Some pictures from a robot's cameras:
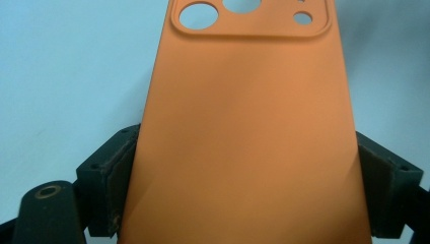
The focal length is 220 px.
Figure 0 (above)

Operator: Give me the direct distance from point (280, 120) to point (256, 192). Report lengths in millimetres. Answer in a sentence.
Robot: The distance is about 24 millimeters.
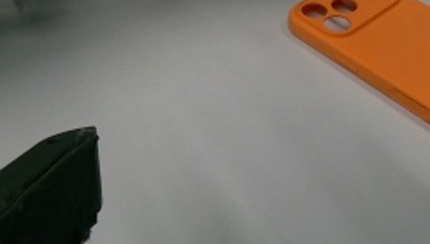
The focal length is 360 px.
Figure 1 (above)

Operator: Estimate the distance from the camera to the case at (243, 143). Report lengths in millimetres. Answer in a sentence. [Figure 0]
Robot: Its depth is about 68 millimeters.
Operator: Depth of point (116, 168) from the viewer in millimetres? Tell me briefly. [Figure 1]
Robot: 198 millimeters, roughly.
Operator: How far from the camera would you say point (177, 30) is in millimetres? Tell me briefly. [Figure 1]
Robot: Somewhere near 264 millimeters.
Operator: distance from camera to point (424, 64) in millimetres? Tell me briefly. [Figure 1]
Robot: 198 millimeters, roughly.
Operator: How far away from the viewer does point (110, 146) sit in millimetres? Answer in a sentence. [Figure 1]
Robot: I'd estimate 207 millimeters.
